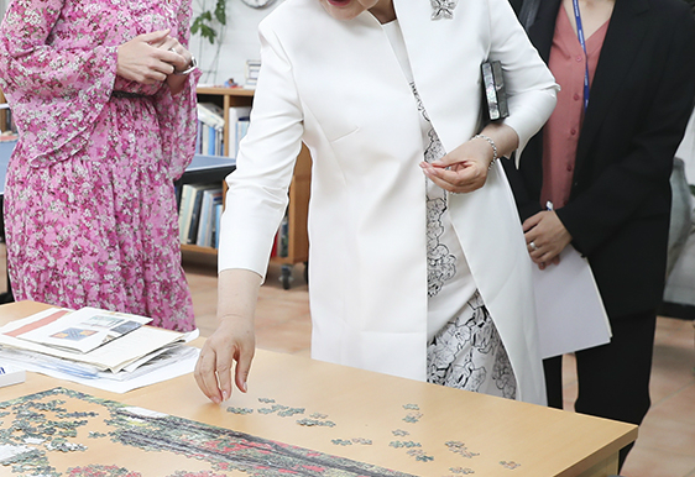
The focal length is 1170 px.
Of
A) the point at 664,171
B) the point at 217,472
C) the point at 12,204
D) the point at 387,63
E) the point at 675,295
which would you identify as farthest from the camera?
the point at 675,295

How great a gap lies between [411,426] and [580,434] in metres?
0.25

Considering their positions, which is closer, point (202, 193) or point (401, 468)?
point (401, 468)

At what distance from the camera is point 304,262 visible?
6.82 meters

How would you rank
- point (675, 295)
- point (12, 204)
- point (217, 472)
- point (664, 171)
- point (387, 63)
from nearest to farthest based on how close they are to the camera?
1. point (217, 472)
2. point (387, 63)
3. point (664, 171)
4. point (12, 204)
5. point (675, 295)

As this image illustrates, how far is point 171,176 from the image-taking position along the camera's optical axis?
3148 millimetres

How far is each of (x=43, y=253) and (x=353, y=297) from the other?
3.80 feet

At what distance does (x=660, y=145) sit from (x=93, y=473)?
1510 mm

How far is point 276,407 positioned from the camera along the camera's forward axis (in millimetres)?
1781

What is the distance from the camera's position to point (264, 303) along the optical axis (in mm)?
6068

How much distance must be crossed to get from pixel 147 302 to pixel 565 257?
3.82 feet

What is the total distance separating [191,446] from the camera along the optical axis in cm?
159

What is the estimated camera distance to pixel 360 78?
6.52 ft

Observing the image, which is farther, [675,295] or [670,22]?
[675,295]

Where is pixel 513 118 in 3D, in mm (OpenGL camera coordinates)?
(295, 214, -2077)

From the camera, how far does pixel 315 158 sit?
6.78ft

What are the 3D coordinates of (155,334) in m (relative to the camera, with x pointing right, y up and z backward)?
(-0.34, -0.17, -2.07)

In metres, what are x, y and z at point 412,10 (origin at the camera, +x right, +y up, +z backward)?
(0.11, 0.40, -2.02)

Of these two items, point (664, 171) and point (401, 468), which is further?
point (664, 171)

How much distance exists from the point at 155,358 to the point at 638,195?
1.08 m

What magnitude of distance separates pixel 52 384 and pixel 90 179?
3.74ft

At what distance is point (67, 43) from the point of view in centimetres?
288

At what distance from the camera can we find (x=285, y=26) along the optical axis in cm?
197
